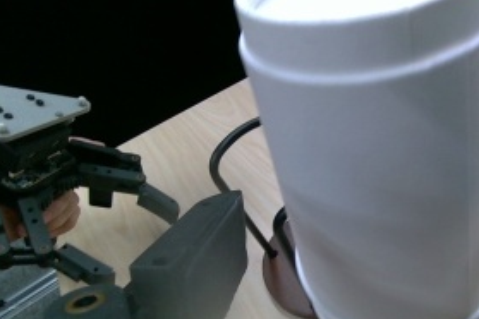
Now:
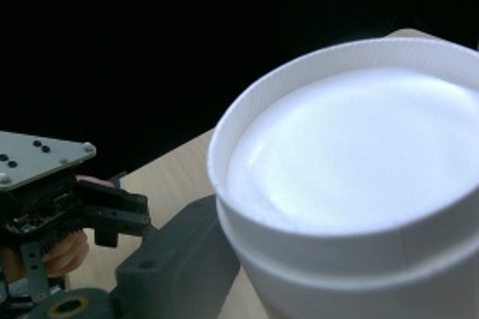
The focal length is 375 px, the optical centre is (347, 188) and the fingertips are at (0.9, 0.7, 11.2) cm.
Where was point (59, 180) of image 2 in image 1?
[54, 135]
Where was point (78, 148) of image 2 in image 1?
[72, 103]
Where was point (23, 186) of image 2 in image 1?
[20, 138]
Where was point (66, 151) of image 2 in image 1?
[60, 105]
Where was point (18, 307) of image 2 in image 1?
[20, 259]
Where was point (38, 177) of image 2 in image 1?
[35, 129]
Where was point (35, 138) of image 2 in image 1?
[27, 91]
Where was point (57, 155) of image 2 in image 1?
[52, 108]
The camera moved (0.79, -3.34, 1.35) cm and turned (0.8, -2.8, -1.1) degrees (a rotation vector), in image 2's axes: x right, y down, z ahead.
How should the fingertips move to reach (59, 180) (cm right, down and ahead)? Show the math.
In image 1: (54, 135)
Lens distortion: small
Without the rotation = (54, 135) rotated by (-0.8, 2.8, 1.1) degrees = (84, 137)
Disparity in y = 137 - 180 = -43 px
Pixels from centre = 137 - 188 = -51 px
Depth = (focal length · move down - pixels from centre · move ahead) / disparity = (375 · (-3.34) - (-51) · 1.35) / (-43) = (-1252.5 - (-68.85)) / (-43) = -1183.65 / (-43) = 27.5 cm
Right of the camera ≈ -21.5 cm
Down from the camera ≈ -0.5 cm
Offset = (right, down, depth) - fingertips = (-21.5, -0.5, 27.5) - (0.9, 0.7, 11.2) = (-22.4, -1.2, 16.3) cm
Is that point where the fingertips would close? no
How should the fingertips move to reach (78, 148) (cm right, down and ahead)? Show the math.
In image 1: (72, 103)
Lens distortion: small
Without the rotation = (72, 103) rotated by (-0.8, 2.8, 1.1) degrees = (102, 106)
Disparity in y = 106 - 148 = -42 px
Pixels from centre = 106 - 188 = -82 px
Depth = (focal length · move down - pixels from centre · move ahead) / disparity = (375 · (-3.34) - (-82) · 1.35) / (-42) = (-1252.5 - (-110.7)) / (-42) = -1141.8 / (-42) = 27.2 cm
Right of the camera ≈ -19.8 cm
Down from the camera ≈ -2.9 cm
Offset = (right, down, depth) - fingertips = (-19.8, -2.9, 27.2) - (0.9, 0.7, 11.2) = (-20.7, -3.6, 16.0) cm
Is that point where the fingertips would close? no
